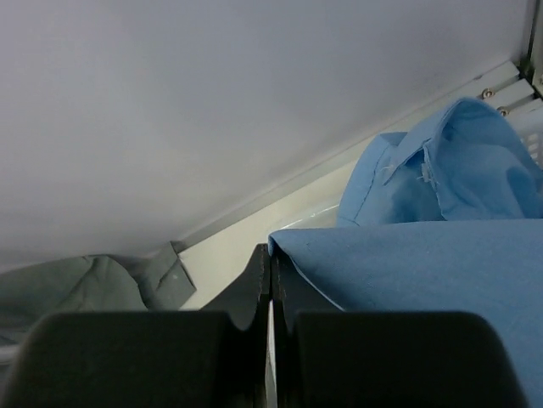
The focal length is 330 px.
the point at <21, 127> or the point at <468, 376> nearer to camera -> the point at <468, 376>
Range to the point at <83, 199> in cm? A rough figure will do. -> 41 cm
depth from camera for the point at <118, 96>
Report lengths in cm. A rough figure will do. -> 28 cm
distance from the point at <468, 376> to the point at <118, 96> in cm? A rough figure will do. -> 32 cm
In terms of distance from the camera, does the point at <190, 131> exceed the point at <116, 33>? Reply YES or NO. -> YES
